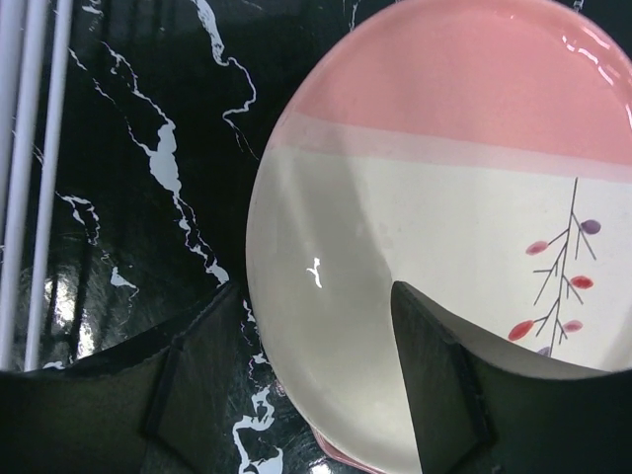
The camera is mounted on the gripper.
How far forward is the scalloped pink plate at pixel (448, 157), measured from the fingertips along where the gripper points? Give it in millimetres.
51 mm
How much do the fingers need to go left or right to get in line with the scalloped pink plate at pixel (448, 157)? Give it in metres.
0.057 m right
